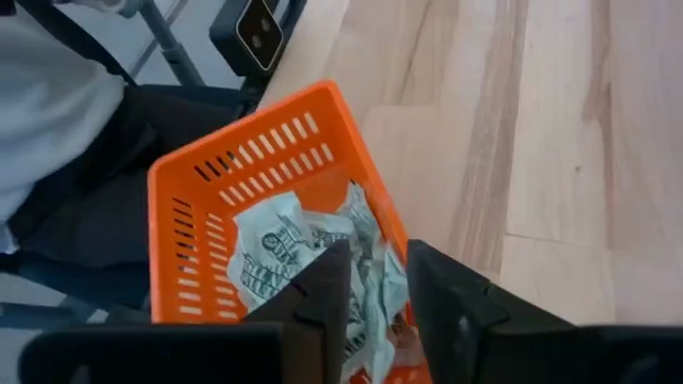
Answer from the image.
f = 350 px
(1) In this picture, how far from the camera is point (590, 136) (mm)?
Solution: 183 millimeters
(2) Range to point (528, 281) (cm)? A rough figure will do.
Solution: 16 centimeters
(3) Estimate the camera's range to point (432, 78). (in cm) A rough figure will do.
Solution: 23 centimeters
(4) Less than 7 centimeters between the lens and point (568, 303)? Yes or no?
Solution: No
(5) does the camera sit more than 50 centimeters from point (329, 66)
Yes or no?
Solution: No
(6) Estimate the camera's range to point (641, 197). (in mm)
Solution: 163 millimeters
